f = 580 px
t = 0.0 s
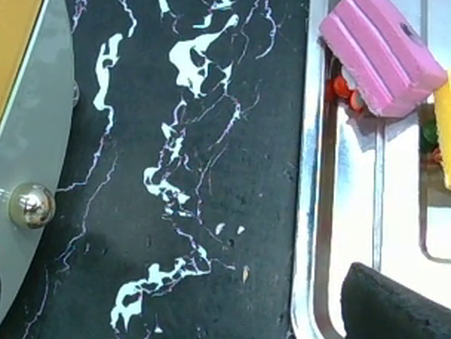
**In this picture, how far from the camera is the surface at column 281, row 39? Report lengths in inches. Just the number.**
14.0

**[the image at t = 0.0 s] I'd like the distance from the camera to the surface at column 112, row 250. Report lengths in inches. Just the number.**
12.9

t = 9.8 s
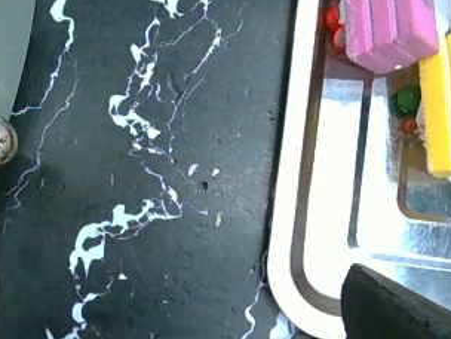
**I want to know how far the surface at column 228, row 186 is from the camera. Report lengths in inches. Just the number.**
11.8

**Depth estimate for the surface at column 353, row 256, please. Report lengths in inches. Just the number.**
11.7

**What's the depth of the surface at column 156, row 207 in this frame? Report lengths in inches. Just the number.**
11.6

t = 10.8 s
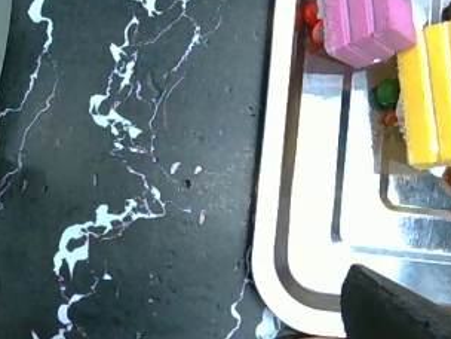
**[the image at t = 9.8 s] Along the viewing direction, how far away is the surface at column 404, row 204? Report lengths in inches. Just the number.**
12.0

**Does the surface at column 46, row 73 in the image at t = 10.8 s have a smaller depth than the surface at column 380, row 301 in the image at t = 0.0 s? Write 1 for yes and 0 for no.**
0

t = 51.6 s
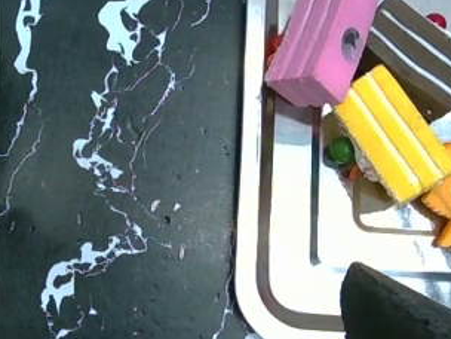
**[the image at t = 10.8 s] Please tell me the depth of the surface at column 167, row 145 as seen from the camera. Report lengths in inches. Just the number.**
11.8

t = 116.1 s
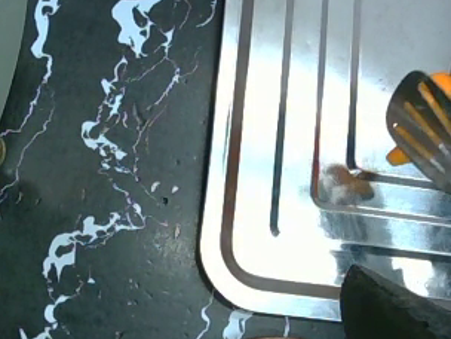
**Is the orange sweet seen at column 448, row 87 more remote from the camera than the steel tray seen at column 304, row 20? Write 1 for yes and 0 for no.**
0

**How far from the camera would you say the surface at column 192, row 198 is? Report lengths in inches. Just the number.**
13.3

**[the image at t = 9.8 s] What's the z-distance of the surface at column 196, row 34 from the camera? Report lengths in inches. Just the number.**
12.1

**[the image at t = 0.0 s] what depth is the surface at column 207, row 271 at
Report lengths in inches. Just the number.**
12.5

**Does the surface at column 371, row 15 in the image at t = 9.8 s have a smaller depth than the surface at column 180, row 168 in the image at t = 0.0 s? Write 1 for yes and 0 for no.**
1

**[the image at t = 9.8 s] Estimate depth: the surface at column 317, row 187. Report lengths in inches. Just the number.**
11.8

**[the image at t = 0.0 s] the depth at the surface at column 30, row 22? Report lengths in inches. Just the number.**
10.2

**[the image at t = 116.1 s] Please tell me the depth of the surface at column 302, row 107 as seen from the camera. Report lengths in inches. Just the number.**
14.3

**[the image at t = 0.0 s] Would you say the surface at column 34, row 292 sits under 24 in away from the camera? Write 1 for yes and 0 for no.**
1

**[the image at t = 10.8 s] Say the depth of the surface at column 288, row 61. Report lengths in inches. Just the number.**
11.9

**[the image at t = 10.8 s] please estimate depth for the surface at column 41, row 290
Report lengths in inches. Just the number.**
11.1

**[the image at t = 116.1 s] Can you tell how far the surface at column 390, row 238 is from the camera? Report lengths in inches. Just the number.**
13.9

